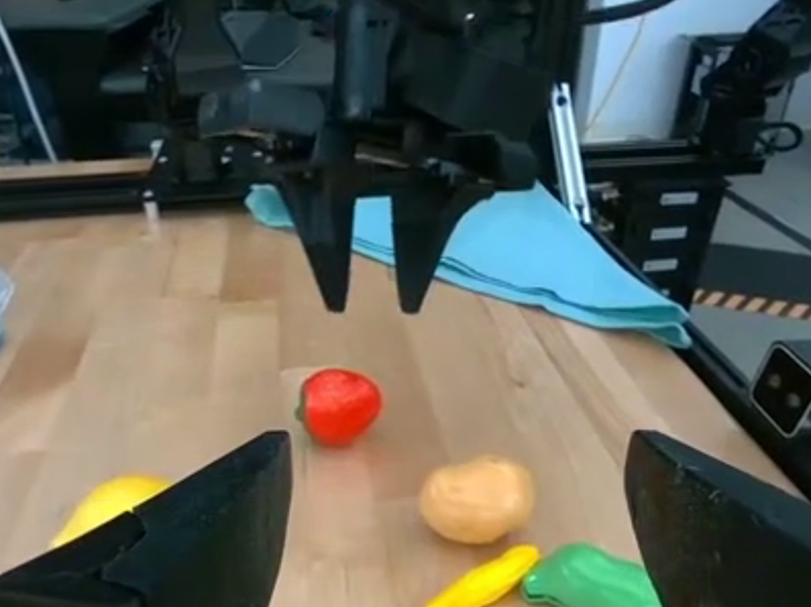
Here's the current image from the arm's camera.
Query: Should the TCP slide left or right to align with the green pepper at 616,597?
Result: right
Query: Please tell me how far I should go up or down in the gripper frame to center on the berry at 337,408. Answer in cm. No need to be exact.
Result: 10 down
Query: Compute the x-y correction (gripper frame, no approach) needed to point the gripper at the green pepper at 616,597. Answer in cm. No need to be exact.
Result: 8 right, then 14 down
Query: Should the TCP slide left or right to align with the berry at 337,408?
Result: left
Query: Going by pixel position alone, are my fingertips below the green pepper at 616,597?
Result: no
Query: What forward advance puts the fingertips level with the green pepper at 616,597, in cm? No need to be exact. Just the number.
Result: 13
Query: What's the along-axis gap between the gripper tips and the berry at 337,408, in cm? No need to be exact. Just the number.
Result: 24
